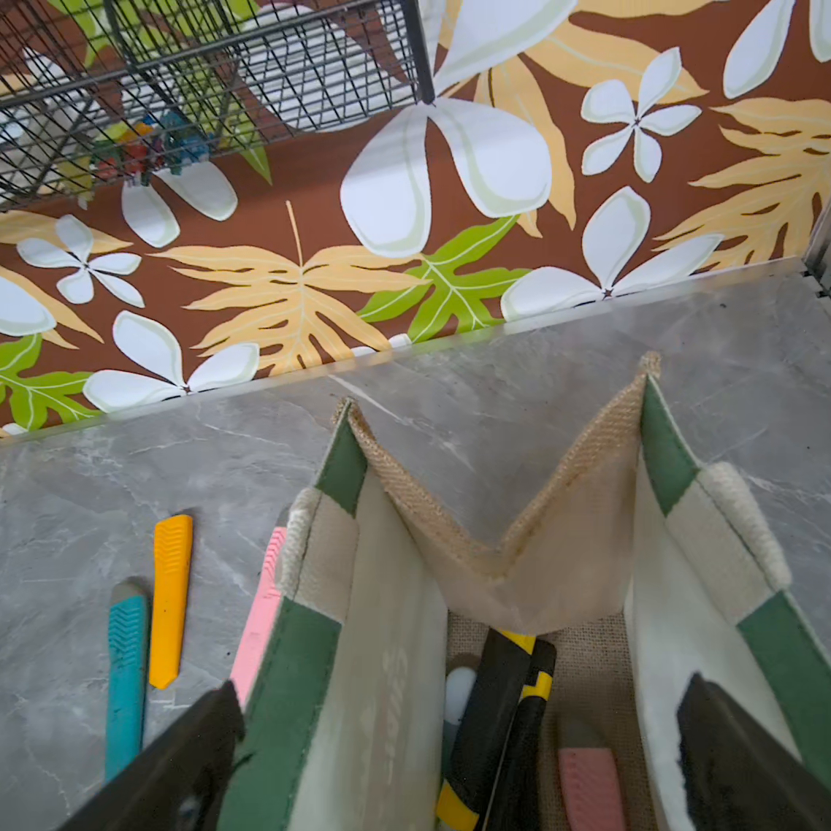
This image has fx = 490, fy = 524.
Along the camera's viewing axis, the pink handle @ column 588, row 764 is 12.0 inches out.
To face the pink handle @ column 588, row 764 head-on, the hand should translate 3.4 inches right and 8.6 inches down.
